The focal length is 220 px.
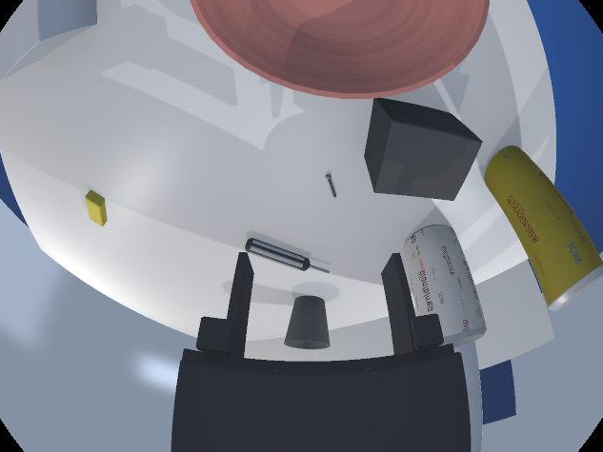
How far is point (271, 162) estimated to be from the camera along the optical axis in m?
0.171

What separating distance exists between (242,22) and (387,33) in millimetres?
79

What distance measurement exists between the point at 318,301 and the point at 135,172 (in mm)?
316

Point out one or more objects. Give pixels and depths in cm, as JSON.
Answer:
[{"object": "bolt", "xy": [331, 184], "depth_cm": 17.9}, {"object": "can", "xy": [444, 284], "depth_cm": 16.4}, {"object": "block", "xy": [96, 207], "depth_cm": 20.4}, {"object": "cup", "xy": [308, 324], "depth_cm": 31.3}, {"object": "screwdriver", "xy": [279, 255], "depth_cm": 24.5}, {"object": "box", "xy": [417, 150], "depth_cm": 10.4}]

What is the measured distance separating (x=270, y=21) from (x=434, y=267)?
226 mm

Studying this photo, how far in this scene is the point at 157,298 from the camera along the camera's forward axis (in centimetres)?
48.3

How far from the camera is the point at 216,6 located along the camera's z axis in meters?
0.065

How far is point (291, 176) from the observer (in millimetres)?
181

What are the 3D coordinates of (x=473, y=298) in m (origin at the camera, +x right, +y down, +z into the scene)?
(0.151, 0.063, 0.147)

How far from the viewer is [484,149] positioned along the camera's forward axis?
136 mm

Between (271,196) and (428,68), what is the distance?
0.159 meters

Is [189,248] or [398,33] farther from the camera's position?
[189,248]

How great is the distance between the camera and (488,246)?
232 mm

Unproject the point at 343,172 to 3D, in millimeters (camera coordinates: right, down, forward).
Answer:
(34, -43, 174)

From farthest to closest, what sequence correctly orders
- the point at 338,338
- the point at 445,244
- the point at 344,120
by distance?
1. the point at 338,338
2. the point at 445,244
3. the point at 344,120

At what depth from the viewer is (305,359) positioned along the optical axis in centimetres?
69.4

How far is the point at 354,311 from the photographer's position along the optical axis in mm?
404

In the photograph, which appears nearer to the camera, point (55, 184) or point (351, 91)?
point (351, 91)
